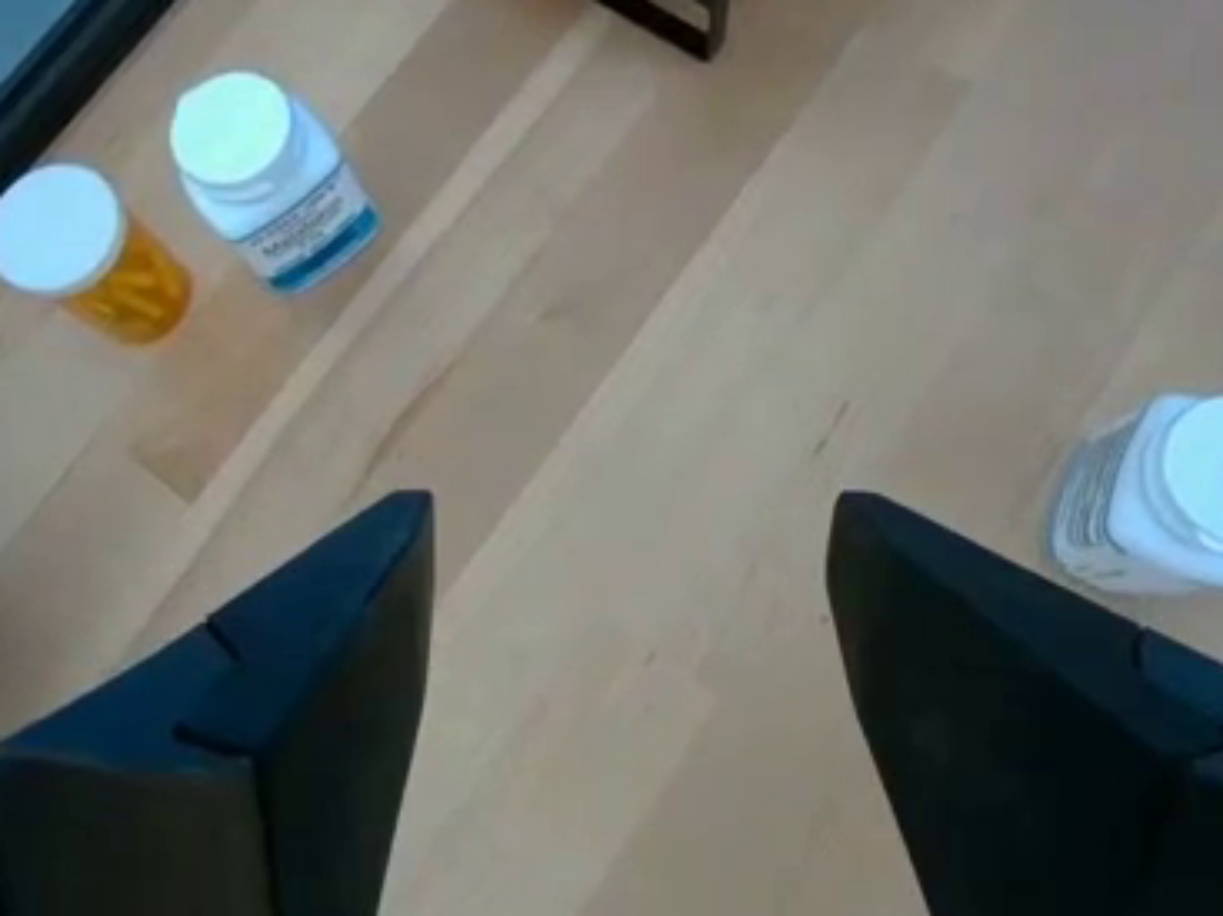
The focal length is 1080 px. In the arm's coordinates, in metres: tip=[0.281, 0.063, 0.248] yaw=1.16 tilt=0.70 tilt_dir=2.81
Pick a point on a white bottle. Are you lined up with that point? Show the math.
White bottle: at (1201, 477)
Where the gripper would land if lowered vertically: (622, 697)
Error right in the image: about 0.148 m
Error up in the image: about 0.048 m
Image right, in the arm's axes = (cos(yaw), sin(yaw)) = (cos(1.16), sin(1.16)) = (0.399, 0.917)
Image up, in the arm's axes = (-sin(yaw), cos(yaw)) = (-0.917, 0.399)
Move = error right * image right + error up * image up = 0.148 * (0.399, 0.917) + 0.048 * (-0.917, 0.399) = (0.015, 0.155) m
Goal = tip + move = (0.281, 0.063) + (0.015, 0.155) = (0.296, 0.218) m
Length of the move = sqrt(0.015^2 + 0.155^2) = 0.156 m
Lined up (within 0.02 m)? 0.156 >= 0.02, so no
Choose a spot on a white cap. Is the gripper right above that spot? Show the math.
White cap: at (51, 241)
Where the gripper would land if lowered vertically: (622, 697)
Error right in the image: about -0.180 m
Error up in the image: about 0.139 m
Image right, in the arm's axes = (cos(yaw), sin(yaw)) = (cos(1.16), sin(1.16)) = (0.399, 0.917)
Image up, in the arm's axes = (-sin(yaw), cos(yaw)) = (-0.917, 0.399)
Move = error right * image right + error up * image up = -0.180 * (0.399, 0.917) + 0.139 * (-0.917, 0.399) = (-0.199, -0.110) m
Goal = tip + move = (0.281, 0.063) + (-0.199, -0.110) = (0.082, -0.047) m
Length of the move = sqrt((-0.199)^2 + (-0.110)^2) = 0.227 m
Lined up (within 0.02 m)? 0.227 >= 0.02, so no
